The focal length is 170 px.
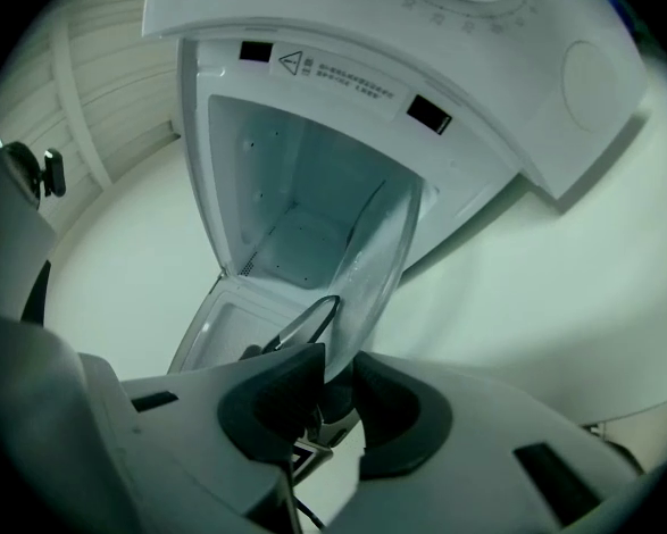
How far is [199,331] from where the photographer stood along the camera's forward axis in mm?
244

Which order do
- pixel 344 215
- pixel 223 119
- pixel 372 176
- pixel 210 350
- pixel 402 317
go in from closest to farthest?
pixel 223 119
pixel 402 317
pixel 210 350
pixel 372 176
pixel 344 215

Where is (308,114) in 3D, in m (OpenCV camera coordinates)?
(-0.015, -0.086, 0.078)

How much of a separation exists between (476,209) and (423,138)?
6.0 centimetres

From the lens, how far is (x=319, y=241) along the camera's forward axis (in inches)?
16.56

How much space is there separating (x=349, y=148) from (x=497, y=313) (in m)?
0.345

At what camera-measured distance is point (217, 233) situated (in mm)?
200

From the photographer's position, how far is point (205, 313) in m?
0.260

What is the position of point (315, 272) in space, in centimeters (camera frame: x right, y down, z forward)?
(-4.0, 1.1, 37.4)

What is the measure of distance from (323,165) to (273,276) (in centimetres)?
25.6

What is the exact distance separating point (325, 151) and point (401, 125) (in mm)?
297

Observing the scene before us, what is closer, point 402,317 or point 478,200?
point 478,200

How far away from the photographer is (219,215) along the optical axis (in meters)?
0.173

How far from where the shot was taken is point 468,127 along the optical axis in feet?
0.175

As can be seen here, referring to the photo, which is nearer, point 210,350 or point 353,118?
point 353,118

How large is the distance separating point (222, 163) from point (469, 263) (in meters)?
0.235

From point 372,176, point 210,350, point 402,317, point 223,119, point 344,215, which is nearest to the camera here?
point 223,119

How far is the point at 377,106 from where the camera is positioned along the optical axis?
0.210 feet

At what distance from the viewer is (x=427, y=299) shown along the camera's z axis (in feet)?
0.495

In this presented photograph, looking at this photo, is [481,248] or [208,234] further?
[208,234]

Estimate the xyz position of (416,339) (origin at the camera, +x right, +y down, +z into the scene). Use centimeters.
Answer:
(7.6, 6.7, 14.3)

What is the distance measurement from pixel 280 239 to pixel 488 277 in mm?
376

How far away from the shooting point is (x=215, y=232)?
199 millimetres
